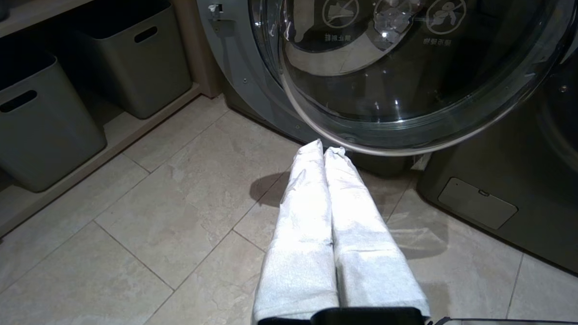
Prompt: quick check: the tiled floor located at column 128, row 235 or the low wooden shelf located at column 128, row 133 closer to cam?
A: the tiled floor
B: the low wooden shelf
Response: A: the tiled floor

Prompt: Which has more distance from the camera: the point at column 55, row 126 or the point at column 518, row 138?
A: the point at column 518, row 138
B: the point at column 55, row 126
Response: B: the point at column 55, row 126

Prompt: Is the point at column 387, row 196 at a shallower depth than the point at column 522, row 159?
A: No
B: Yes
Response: A: No

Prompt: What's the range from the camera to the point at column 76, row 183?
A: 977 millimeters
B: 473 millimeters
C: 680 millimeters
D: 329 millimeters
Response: A: 977 millimeters

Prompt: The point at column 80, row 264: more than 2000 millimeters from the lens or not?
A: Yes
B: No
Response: B: No

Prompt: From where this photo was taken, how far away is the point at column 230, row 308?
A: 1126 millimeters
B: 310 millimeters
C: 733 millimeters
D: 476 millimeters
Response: C: 733 millimeters

